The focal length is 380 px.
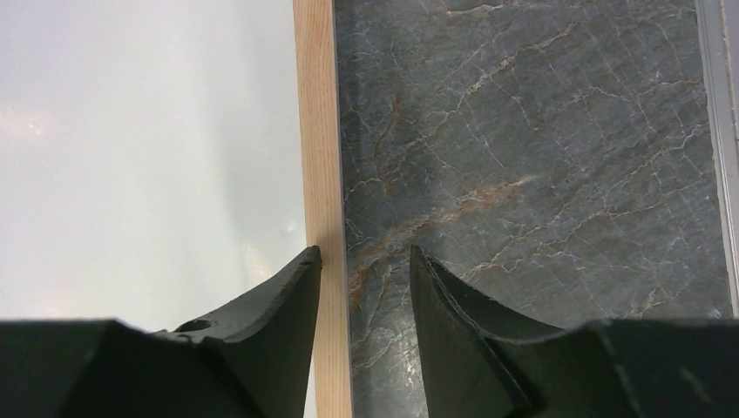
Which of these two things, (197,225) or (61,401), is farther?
(197,225)

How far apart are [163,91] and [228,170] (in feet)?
0.15

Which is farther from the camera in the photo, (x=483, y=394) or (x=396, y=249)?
(x=396, y=249)

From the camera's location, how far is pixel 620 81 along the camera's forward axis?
172mm

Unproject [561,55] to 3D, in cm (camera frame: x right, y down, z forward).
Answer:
(8.8, -7.1, 17.0)

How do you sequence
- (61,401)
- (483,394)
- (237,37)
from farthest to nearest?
1. (237,37)
2. (483,394)
3. (61,401)

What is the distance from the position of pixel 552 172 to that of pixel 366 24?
10.9cm

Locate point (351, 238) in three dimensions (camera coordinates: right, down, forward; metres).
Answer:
(-0.007, 0.013, 0.175)

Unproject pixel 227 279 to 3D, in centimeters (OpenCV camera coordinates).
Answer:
(-6.6, 3.2, 17.5)

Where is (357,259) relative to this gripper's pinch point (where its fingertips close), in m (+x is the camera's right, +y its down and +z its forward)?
(-0.004, 0.006, 0.026)

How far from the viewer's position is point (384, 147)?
17.2 cm

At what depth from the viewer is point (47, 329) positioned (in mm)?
34

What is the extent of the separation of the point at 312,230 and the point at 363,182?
3.2cm

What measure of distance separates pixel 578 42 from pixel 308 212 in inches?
5.68

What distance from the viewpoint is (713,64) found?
0.563 feet

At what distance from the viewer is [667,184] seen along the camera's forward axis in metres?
0.17

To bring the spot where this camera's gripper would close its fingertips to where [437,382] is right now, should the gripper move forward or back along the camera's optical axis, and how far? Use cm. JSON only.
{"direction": "back", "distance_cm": 6.1}

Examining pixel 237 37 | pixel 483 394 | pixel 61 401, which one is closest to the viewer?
pixel 61 401

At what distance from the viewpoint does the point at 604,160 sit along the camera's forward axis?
174 millimetres

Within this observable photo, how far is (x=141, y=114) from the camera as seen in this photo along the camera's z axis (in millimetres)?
169

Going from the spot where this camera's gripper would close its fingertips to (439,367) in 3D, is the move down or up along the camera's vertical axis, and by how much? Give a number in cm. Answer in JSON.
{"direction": "down", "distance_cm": 1.8}

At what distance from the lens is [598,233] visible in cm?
17.6

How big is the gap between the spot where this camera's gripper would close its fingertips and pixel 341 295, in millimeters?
29

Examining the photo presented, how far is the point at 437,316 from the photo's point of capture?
87mm

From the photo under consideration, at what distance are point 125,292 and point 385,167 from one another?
0.13m

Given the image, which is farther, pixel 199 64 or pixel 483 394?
pixel 199 64

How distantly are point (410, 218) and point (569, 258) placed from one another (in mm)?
78
